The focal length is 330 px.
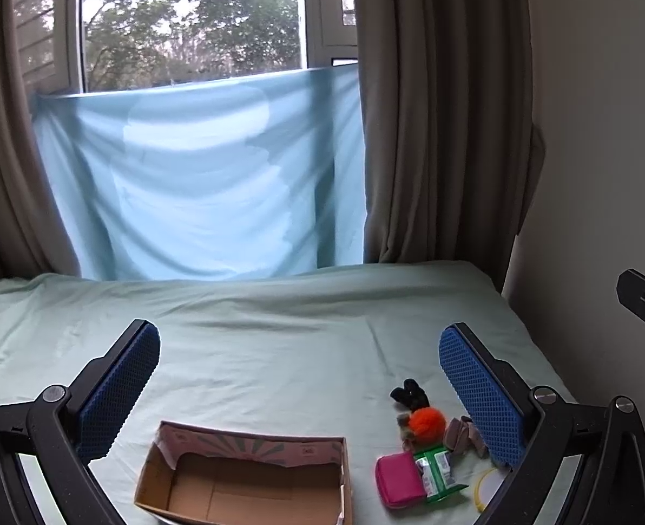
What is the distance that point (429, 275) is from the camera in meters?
0.941

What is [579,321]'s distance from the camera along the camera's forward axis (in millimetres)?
714

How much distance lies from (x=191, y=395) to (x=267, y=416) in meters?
0.167

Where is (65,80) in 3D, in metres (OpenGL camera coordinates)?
(-0.984, 0.682, -0.846)

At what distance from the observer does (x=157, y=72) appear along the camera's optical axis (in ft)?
3.000

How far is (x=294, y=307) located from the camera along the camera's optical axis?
2.792 ft

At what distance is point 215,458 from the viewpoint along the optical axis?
48.8cm

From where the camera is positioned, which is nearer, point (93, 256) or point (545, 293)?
point (545, 293)

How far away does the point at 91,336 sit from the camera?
727 millimetres

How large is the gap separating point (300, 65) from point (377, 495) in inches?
45.63

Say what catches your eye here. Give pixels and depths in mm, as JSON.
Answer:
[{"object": "bed", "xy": [247, 331], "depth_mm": 791}, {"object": "hanging light blue cloth", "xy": [204, 179], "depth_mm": 1023}, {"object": "pink pouch", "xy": [400, 481], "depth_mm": 431}, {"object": "open cardboard box", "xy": [247, 488], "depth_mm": 445}, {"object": "green tissue pack", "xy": [436, 474], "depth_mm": 438}, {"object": "orange pompom", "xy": [427, 421], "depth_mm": 514}]

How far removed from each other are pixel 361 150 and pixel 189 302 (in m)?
0.699

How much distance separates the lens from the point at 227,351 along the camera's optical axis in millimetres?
733

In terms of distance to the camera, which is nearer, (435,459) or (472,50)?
(435,459)

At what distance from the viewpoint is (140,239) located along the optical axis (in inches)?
43.50

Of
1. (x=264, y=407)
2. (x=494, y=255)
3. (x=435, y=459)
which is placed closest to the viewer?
(x=435, y=459)

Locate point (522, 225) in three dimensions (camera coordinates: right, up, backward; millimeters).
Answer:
(683, 112, -982)

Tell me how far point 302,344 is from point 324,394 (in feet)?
0.508
